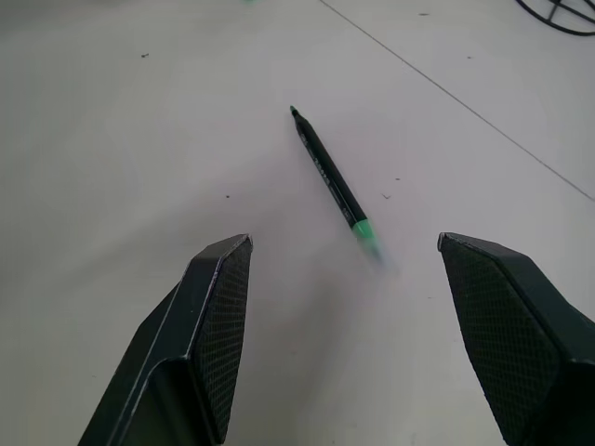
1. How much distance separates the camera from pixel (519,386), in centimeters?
6.5
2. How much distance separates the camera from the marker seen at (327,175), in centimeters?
23.0
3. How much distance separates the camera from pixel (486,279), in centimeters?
7.6
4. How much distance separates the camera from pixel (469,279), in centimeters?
8.5
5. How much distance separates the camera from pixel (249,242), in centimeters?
10.3
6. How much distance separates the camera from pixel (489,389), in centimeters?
7.5
